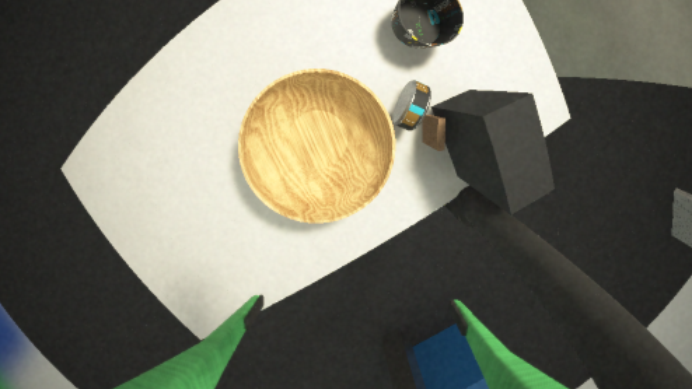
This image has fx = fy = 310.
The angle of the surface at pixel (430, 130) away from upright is 0°.
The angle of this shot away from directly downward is 19°.
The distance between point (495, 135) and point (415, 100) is 0.146 m.
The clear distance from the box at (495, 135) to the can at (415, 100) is 0.030 m.
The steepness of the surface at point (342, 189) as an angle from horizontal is 52°.
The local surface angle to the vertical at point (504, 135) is 90°.
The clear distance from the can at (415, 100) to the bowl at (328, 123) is 0.025 m.
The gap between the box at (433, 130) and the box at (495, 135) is 0.009 m.
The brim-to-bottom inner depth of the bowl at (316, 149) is 0.095 m.
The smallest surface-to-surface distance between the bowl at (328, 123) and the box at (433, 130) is 0.075 m.
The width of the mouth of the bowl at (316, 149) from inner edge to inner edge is 0.231 m.
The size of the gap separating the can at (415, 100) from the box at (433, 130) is 0.020 m.
